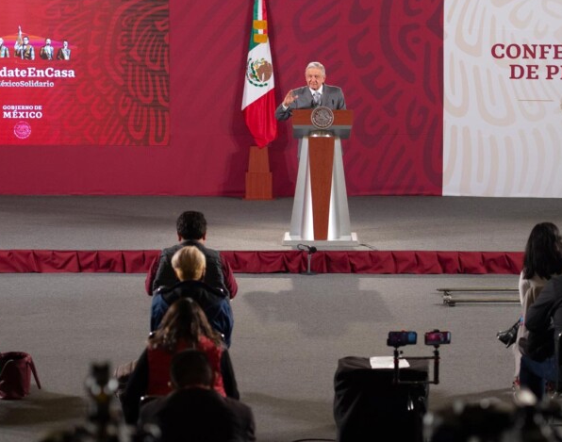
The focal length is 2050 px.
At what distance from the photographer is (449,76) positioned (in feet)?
81.4

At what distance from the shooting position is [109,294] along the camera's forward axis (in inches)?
592

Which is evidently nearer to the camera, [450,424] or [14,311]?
[450,424]

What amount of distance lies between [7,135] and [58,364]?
13.7 meters

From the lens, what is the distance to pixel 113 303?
1441cm

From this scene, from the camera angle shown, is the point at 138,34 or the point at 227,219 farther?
the point at 138,34

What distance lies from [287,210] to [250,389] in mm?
11907

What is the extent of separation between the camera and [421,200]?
79.9 feet

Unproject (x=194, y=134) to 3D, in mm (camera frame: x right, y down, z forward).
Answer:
(-1060, -1066, 25137)

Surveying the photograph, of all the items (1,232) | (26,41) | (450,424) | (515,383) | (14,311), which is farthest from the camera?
(26,41)

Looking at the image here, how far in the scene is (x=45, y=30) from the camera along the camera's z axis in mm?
24502

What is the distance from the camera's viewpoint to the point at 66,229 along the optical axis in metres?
19.3

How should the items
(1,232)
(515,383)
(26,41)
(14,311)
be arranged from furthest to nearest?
(26,41) > (1,232) > (14,311) > (515,383)

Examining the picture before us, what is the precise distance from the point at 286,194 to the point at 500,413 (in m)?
22.5

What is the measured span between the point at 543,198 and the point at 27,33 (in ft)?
21.4

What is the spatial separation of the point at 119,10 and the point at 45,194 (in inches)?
96.8

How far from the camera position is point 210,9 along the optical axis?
972 inches

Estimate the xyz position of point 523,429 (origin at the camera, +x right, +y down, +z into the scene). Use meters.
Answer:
(0.31, 0.27, 2.63)

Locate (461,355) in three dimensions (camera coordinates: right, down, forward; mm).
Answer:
(1039, 776, 11763)

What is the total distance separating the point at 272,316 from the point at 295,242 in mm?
3448

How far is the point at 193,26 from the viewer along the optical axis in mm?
24738

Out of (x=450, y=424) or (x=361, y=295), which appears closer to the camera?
(x=450, y=424)

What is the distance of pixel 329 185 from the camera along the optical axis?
55.0 ft
